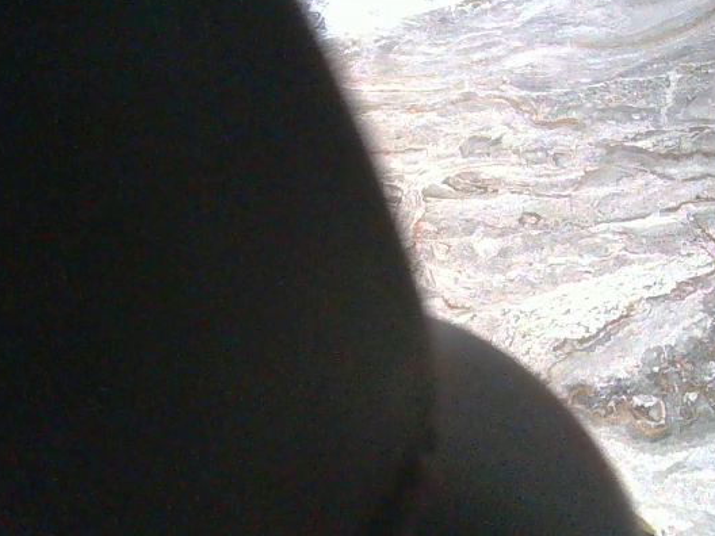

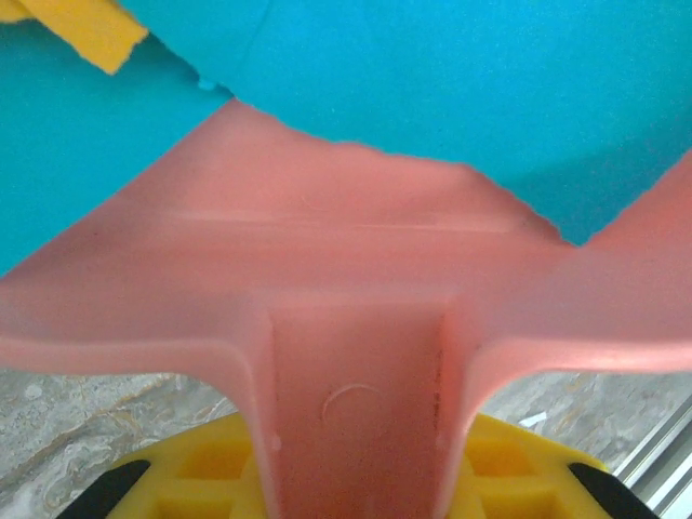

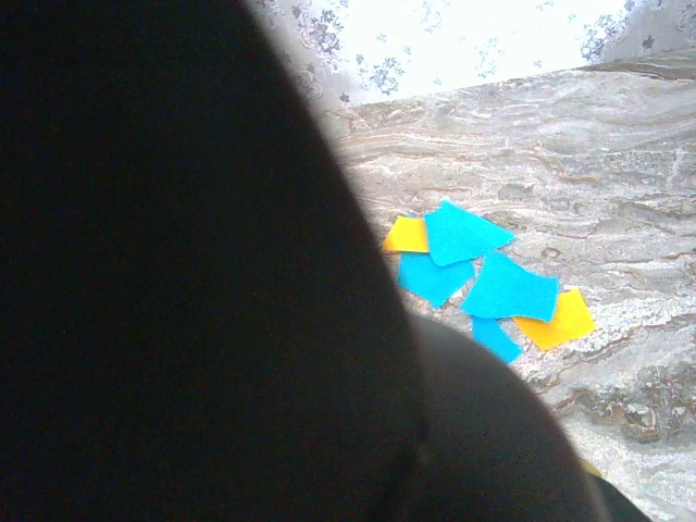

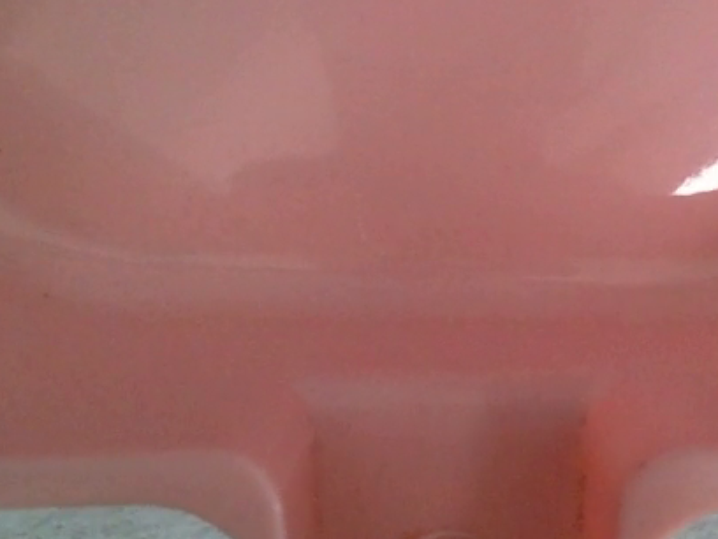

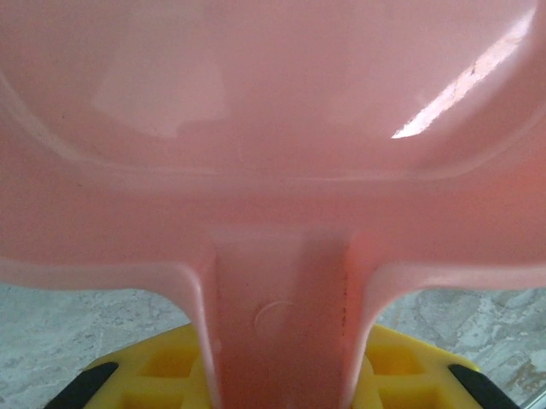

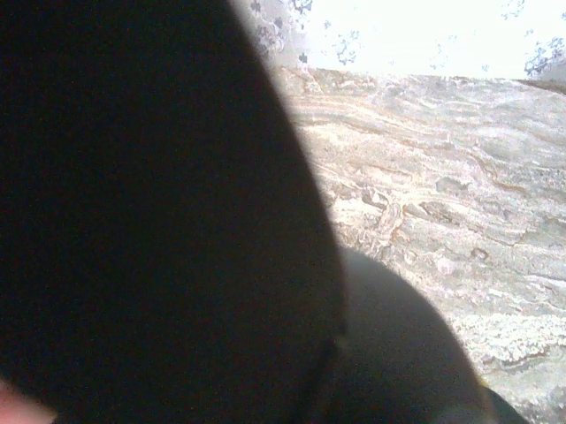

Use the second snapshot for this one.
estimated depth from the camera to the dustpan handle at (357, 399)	2.2 in
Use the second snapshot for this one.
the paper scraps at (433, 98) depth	2.7 in
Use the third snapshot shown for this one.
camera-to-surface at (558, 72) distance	19.5 in
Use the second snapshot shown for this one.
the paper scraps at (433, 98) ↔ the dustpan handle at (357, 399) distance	1.9 in
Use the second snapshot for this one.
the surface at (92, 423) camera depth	11.6 in
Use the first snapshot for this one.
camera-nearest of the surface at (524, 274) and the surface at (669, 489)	the surface at (669, 489)
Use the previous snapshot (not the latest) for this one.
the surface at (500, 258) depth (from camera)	1.9 in
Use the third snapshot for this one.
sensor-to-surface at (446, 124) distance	19.1 in
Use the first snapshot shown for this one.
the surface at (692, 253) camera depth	12.5 in
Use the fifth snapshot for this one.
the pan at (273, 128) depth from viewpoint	2.9 in
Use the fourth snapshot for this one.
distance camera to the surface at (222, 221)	3.0 in
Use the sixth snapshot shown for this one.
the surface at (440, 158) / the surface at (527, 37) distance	7.6 in
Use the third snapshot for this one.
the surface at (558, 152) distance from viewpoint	16.5 in
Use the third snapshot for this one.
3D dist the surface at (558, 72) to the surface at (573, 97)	2.1 in
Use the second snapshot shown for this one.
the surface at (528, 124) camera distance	2.7 in
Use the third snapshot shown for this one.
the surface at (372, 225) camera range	16.3 in
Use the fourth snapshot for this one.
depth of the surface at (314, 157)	2.9 in
